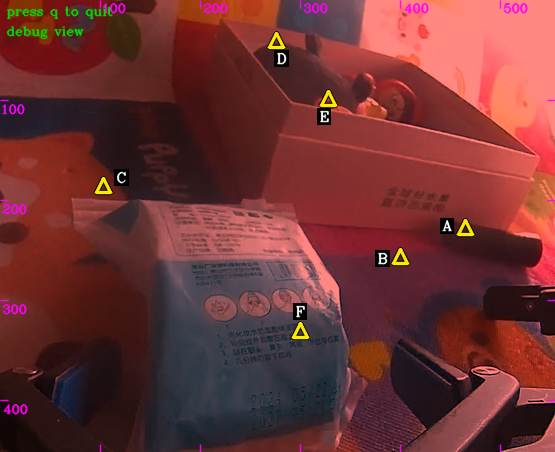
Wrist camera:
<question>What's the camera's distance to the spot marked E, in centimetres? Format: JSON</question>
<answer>{"answer_cm": 27.5}</answer>
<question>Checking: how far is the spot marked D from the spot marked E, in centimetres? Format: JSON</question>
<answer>{"answer_cm": 14.2}</answer>
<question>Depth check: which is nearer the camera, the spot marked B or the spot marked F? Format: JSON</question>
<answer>{"answer": "spot marked F"}</answer>
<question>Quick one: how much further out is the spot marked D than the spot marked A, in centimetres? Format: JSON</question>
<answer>{"answer_cm": 9.9}</answer>
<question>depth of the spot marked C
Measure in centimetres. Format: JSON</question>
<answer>{"answer_cm": 24.2}</answer>
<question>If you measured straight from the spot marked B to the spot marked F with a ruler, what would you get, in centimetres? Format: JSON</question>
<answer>{"answer_cm": 15.8}</answer>
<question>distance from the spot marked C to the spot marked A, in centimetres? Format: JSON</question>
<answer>{"answer_cm": 21.9}</answer>
